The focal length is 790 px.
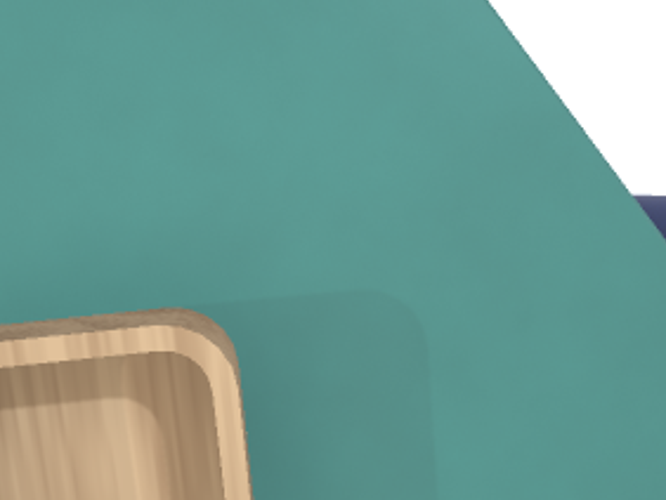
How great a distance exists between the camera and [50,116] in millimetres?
241

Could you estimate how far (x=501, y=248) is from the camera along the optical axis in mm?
261

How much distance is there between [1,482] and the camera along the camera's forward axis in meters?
0.24

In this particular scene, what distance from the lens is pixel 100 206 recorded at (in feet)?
0.80

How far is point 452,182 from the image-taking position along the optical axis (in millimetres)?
257

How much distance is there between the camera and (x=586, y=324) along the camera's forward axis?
0.27m

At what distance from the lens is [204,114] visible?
24.7 centimetres
